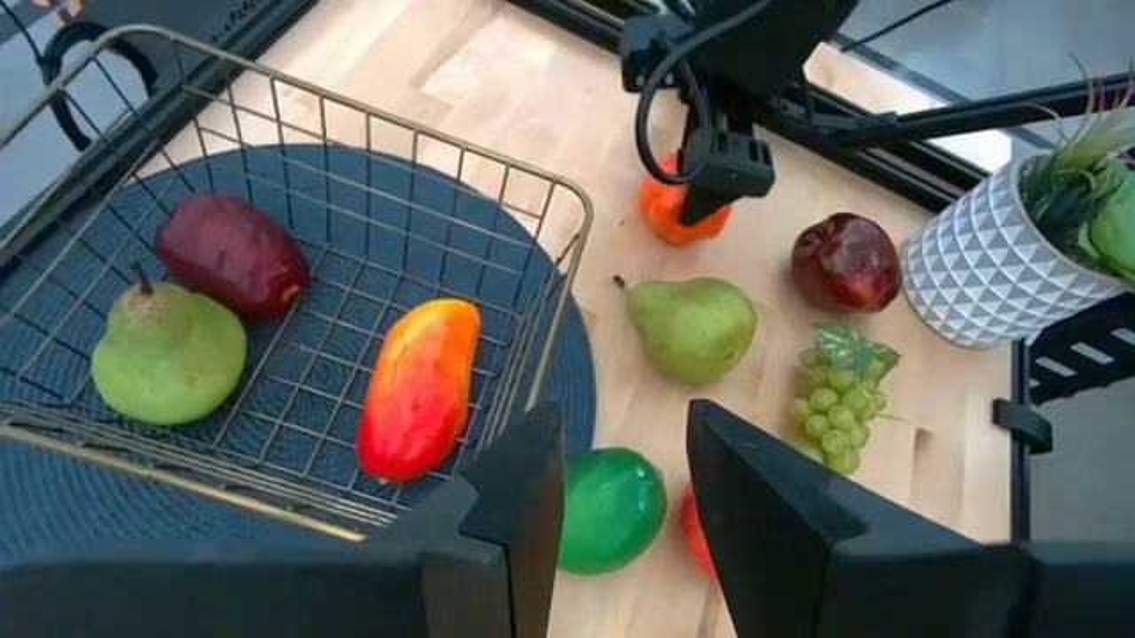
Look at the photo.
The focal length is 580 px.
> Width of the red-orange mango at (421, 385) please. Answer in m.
0.059 metres
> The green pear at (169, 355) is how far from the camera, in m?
0.300 metres
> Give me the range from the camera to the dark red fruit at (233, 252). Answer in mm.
341 millimetres
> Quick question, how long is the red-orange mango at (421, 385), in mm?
111 millimetres
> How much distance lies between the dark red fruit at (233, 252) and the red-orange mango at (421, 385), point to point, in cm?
14.0 centimetres
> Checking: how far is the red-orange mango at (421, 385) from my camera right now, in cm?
33.3 centimetres
